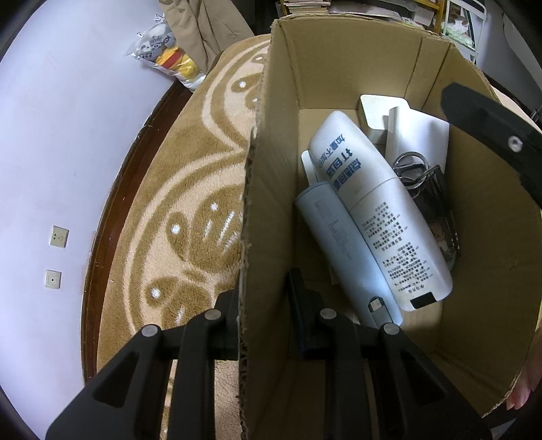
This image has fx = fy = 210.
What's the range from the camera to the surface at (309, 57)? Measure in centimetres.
About 12.5 centimeters

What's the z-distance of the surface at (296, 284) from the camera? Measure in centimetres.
About 10.1 centimeters

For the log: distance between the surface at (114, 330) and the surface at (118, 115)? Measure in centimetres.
About 90.3 centimeters

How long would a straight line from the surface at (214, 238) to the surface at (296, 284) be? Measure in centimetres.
About 11.9 centimeters

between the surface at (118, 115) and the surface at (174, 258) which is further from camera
The surface at (118, 115)

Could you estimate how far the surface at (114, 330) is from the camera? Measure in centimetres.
About 20.2 centimeters

